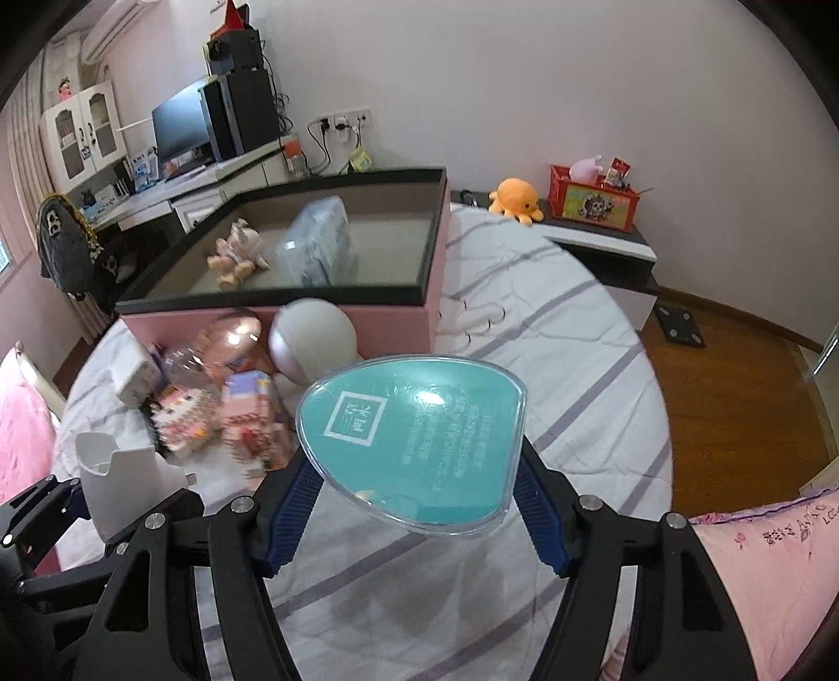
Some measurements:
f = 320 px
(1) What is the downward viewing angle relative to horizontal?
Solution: 45°
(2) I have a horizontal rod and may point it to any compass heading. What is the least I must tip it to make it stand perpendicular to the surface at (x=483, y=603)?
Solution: 90°
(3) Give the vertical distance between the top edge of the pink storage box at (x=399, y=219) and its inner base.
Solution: 5.1 centimetres
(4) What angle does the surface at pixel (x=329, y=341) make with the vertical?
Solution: 41°
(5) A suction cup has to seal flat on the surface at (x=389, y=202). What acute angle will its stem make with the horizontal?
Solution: 11°
